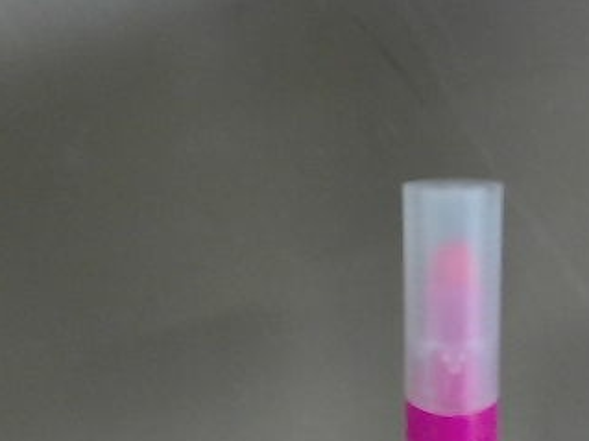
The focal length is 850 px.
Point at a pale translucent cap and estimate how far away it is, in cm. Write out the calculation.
Pixel: (449, 216)
Edges: (452, 181), (452, 414)
Span in pixels = 414 - 181 = 233 px
Real span: about 3.8 cm
Depth = focal length * real span / span in pixels = 850 * 3.8 / 233 = 13.9 cm
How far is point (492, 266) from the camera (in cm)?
14.3
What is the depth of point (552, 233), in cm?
19.3
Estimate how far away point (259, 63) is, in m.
0.183
